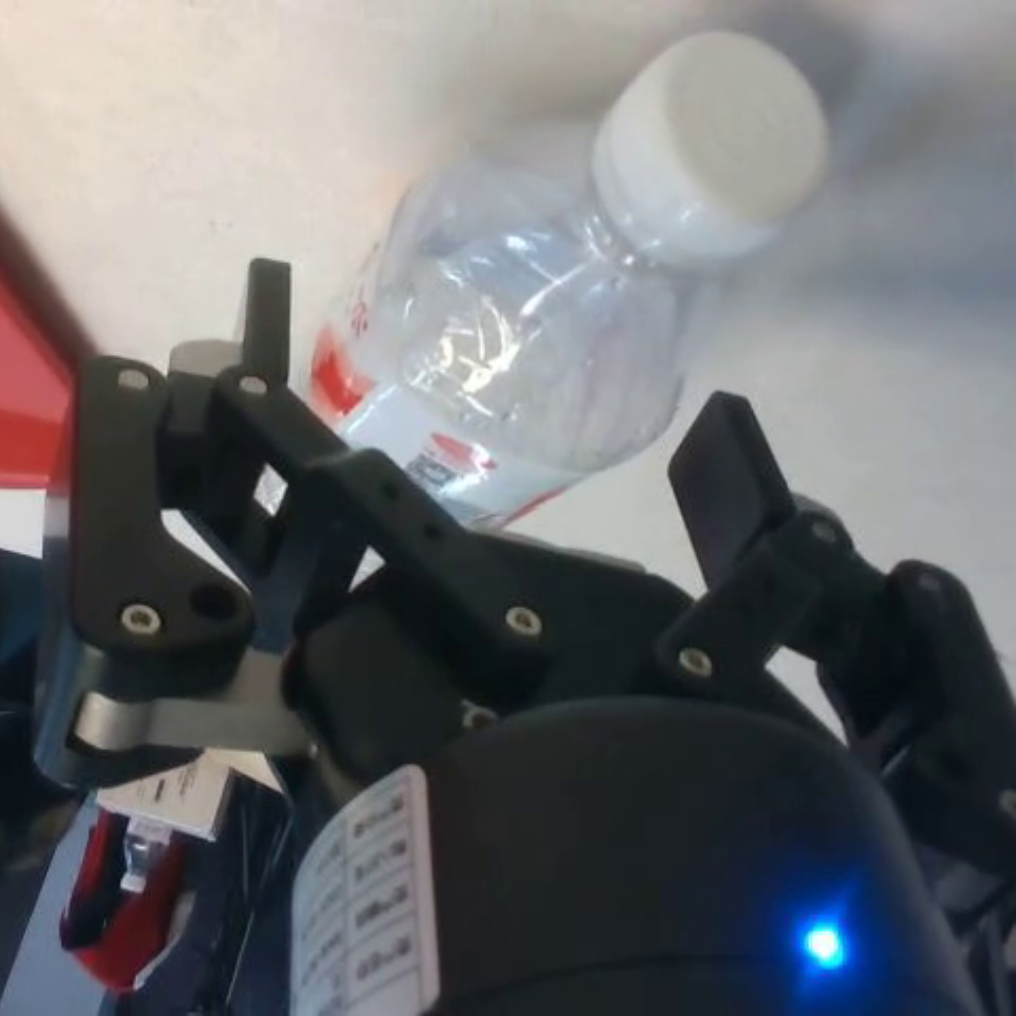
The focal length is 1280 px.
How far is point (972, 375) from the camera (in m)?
0.293
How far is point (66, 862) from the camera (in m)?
4.952
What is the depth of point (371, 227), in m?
0.307
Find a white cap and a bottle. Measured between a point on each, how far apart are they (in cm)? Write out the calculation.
White cap: pixel (712, 147), depth ≈ 18.9 cm
Bottle: pixel (500, 350), depth ≈ 23.2 cm
Gap across the image ≈ 3.4 cm
Depth gap = 23.2 − 18.9 = 4.3 cm
Distance = √(gap across the image² + depth gap²) = √(3.4² + 4.3²) = 5.5 cm
